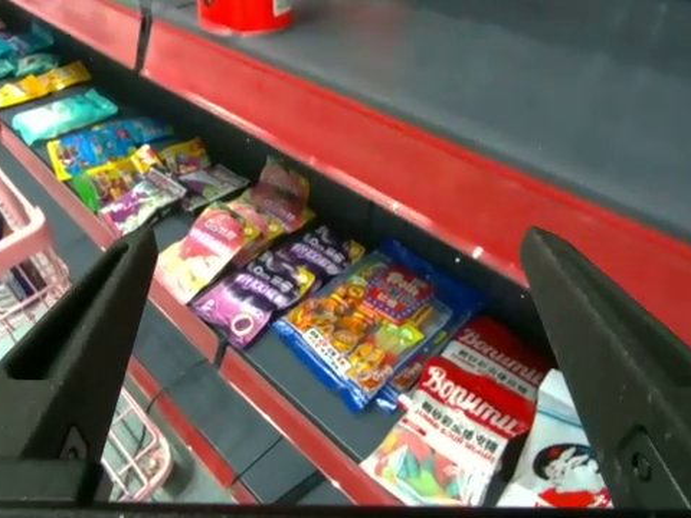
Operator: So how far away from us is the spot at column 53, row 413 in this picture? Round it. Answer in a sentence.
Robot: Looking through the camera, the spot at column 53, row 413 is about 7 centimeters away.
Operator: So how far away from us is the spot at column 458, row 65 in this picture? Round it. Answer in a sentence.
Robot: Looking through the camera, the spot at column 458, row 65 is about 27 centimeters away.
Operator: So how far away from us is the spot at column 432, row 455 in this picture? Round it. Answer in a sentence.
Robot: Looking through the camera, the spot at column 432, row 455 is about 51 centimeters away.
